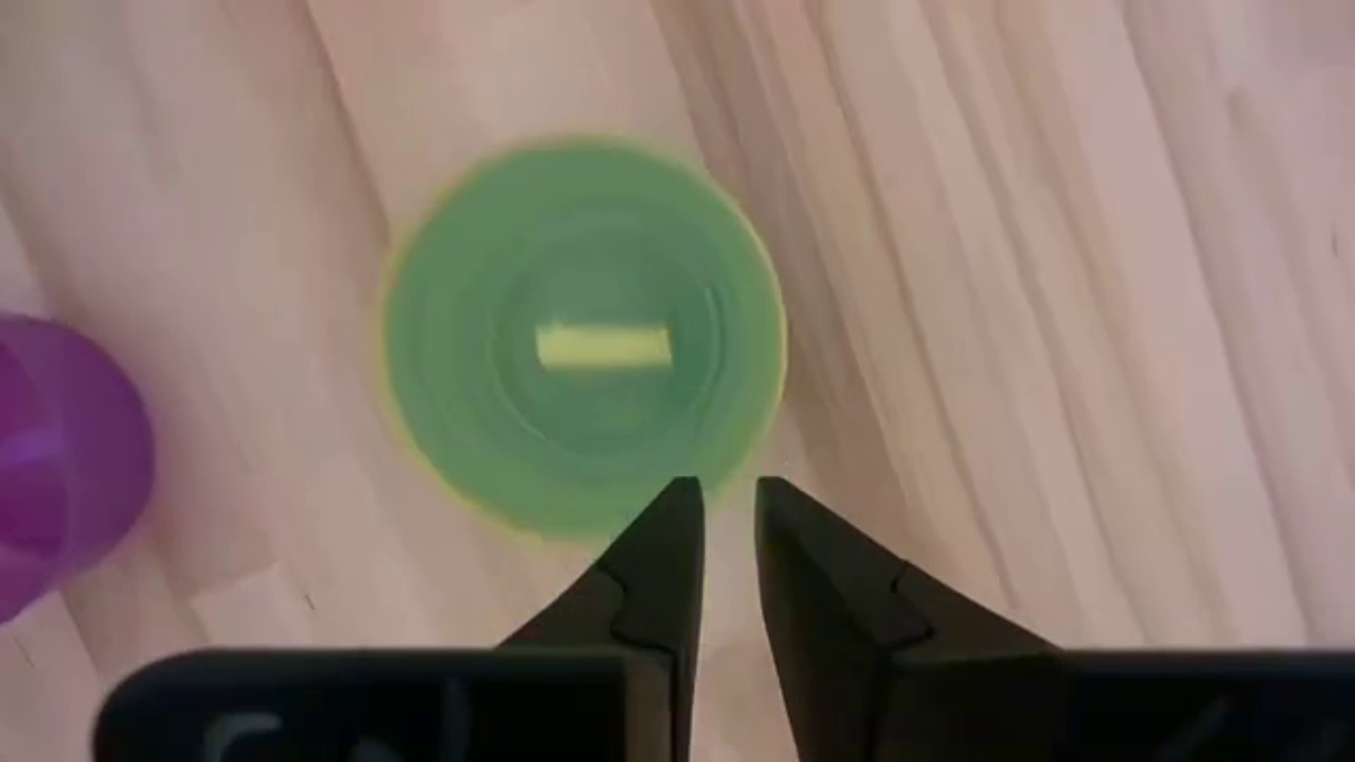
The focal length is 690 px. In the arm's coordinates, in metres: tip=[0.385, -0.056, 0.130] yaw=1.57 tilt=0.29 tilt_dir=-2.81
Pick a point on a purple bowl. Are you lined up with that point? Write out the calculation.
Purple bowl: at (77, 454)
Spot straight below the gripper: (741, 404)
Gap right in the picture ≈ -0.243 m
Gap up in the picture ≈ -0.021 m
Picture right, in the arm's axes = (cos(yaw), sin(yaw)) = (cos(1.57), sin(1.57)) = (0.001, 1.000)
Picture up, in the arm's axes = (-sin(yaw), cos(yaw)) = (-1.000, 0.001)
Move = gap right * picture right + gap up * picture up = -0.243 * (0.001, 1.000) + (-0.021) * (-1.000, 0.001) = (0.021, -0.243) m
Target = tip + move = (0.385, -0.056) + (0.021, -0.243) = (0.406, -0.299) m
Distance to move = sqrt(0.021^2 + (-0.243)^2) = 0.244 m
Lined up (within 0.02 m)? 0.244 >= 0.02, so no
